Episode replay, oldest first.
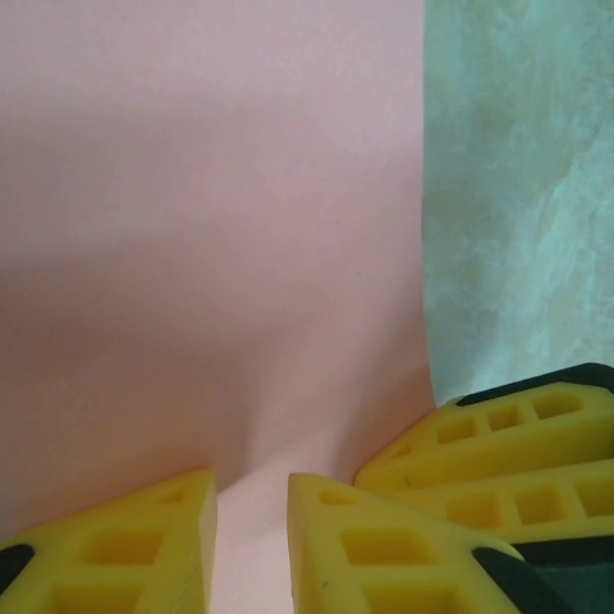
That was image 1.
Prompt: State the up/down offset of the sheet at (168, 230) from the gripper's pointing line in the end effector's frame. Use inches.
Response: 1.8 inches up

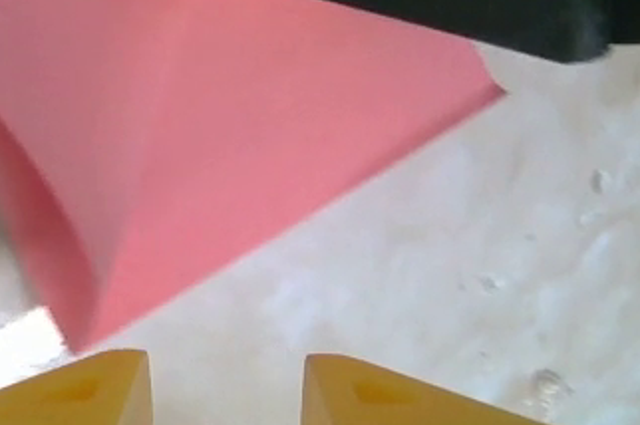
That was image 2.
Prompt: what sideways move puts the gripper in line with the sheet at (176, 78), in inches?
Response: 0.4 inches to the left

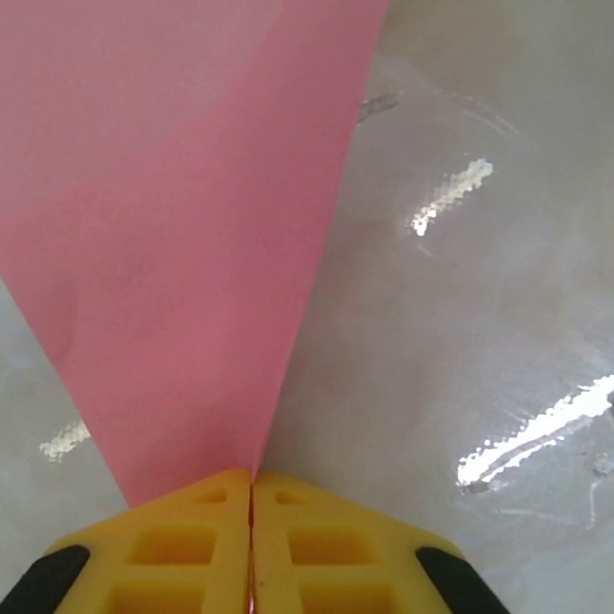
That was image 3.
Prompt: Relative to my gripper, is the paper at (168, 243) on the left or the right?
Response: left

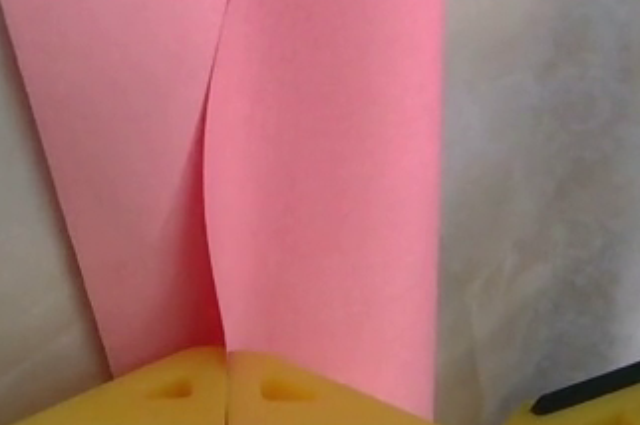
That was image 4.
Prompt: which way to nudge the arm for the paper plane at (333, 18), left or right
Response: right

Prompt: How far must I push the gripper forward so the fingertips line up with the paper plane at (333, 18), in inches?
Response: about 0.8 inches

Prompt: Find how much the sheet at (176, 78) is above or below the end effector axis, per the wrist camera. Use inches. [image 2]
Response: 0.7 inches up

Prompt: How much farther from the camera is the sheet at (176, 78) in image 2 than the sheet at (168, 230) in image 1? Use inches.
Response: 1.9 inches

